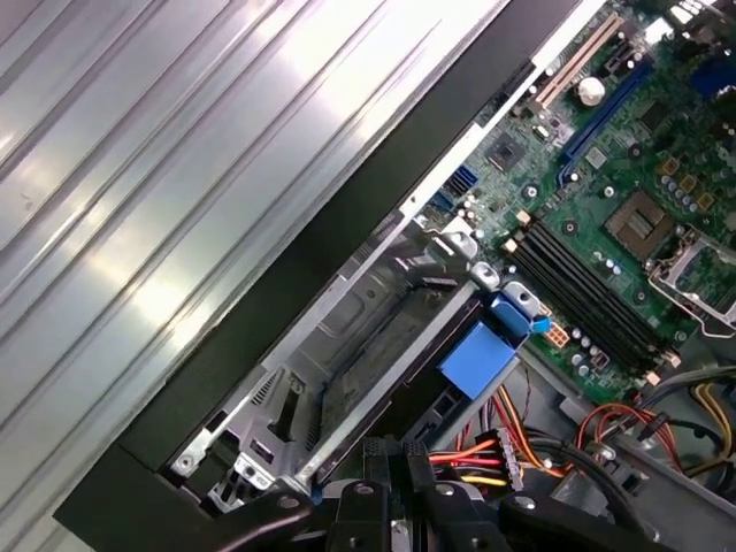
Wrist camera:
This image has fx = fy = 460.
The image puts the spot at pixel (349, 293) at a depth of 13.3 inches.
Taking depth into account, the spot at pixel (219, 125) and the spot at pixel (467, 527) are 12.6 inches apart.
Taking depth into account, the spot at pixel (147, 520) and the spot at pixel (85, 46) are 12.8 inches apart.
From the lens, the spot at pixel (147, 520) is about 6.4 inches away.
